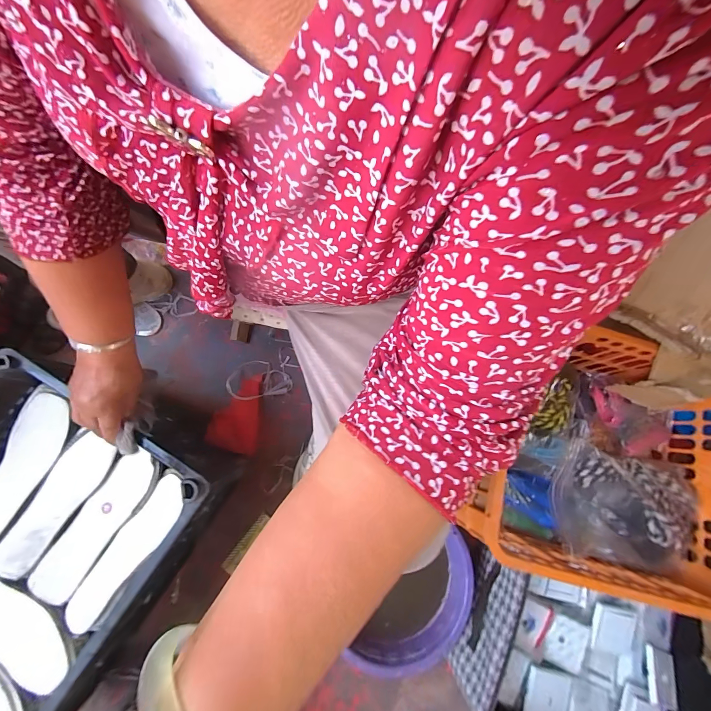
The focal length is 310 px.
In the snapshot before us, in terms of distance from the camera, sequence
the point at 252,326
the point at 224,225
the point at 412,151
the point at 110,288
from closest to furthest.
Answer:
the point at 412,151 < the point at 224,225 < the point at 110,288 < the point at 252,326

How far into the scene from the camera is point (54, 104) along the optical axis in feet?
0.574

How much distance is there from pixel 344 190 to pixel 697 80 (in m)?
0.125

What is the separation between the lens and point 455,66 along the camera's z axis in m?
0.102

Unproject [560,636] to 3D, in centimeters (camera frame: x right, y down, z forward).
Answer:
(39.9, 54.9, 61.2)

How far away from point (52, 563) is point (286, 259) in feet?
1.864

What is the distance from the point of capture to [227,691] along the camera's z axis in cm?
12.8

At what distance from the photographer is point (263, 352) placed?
73.6 cm

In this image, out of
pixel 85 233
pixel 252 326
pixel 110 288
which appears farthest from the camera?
pixel 252 326

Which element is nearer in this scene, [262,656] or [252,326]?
[262,656]

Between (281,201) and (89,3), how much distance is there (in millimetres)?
98

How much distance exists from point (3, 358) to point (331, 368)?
451mm

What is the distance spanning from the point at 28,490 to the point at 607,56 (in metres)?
0.713

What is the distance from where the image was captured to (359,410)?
20.1cm

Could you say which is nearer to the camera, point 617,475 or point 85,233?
point 85,233

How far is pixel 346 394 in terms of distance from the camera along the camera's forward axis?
1.034 ft

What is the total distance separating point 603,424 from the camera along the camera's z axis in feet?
2.044

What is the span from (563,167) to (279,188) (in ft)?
0.420

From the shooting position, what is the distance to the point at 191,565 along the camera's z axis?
633 millimetres

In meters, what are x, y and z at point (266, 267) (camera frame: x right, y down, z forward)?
(-0.063, -0.062, 0.218)

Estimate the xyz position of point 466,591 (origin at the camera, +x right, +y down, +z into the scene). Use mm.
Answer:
(209, 446, 592)

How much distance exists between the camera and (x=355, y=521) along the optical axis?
0.160m
